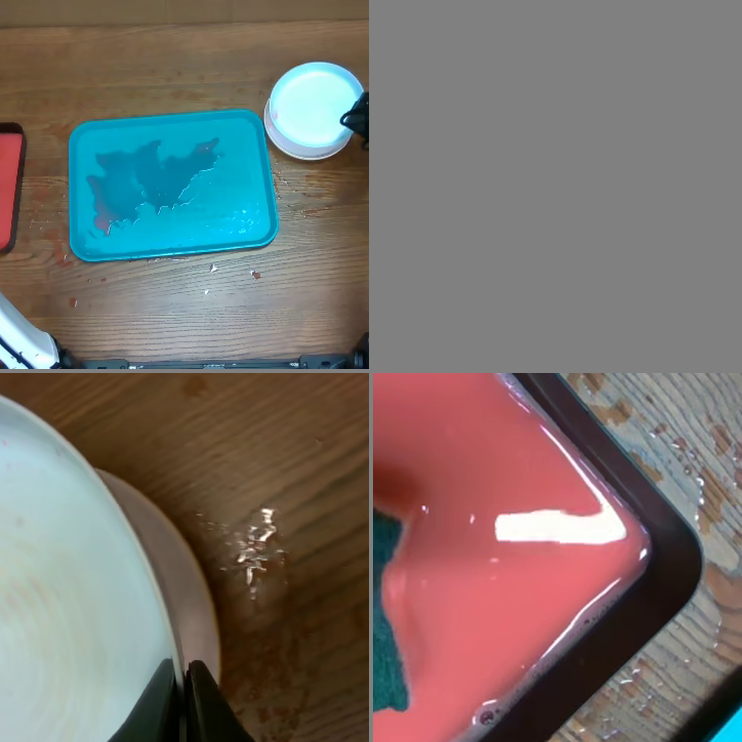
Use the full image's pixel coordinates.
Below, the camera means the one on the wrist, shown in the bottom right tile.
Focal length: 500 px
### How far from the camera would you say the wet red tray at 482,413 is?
21.0cm

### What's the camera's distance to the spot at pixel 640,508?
23.5cm

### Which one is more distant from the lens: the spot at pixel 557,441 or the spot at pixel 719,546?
the spot at pixel 719,546

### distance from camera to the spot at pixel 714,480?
25.8cm

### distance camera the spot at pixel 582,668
23.4cm

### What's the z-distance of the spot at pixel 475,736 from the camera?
24.8cm

